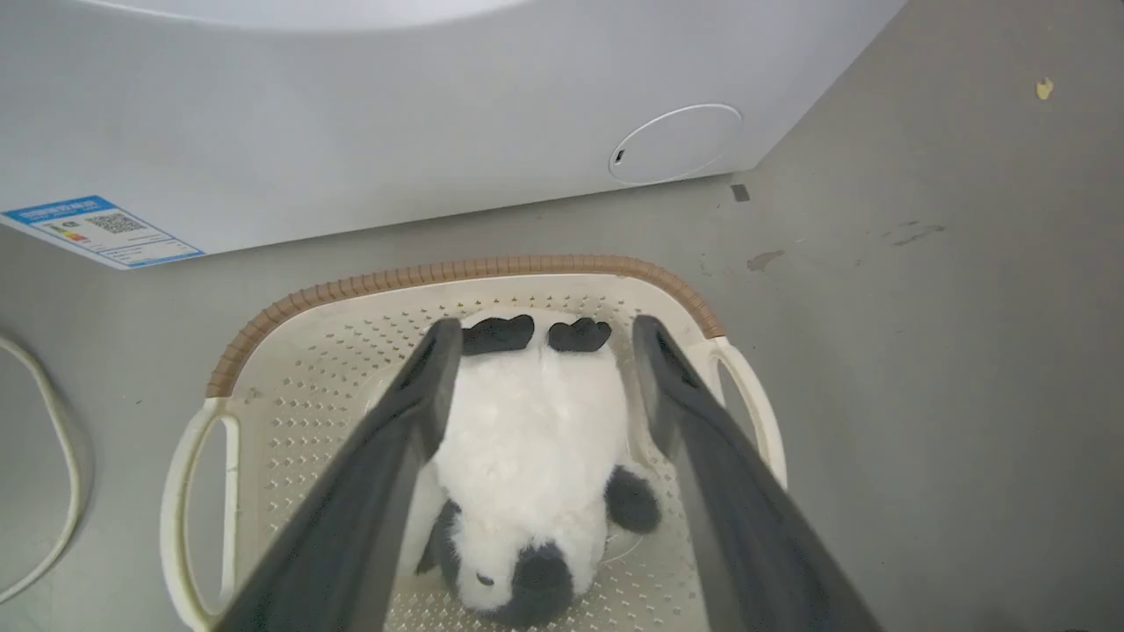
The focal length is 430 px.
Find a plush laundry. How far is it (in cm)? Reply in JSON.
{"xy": [526, 421], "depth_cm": 25.9}
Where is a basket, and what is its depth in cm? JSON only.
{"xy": [289, 387], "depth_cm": 28.6}
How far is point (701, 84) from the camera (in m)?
0.292
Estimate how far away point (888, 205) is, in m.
0.469
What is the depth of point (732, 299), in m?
0.429
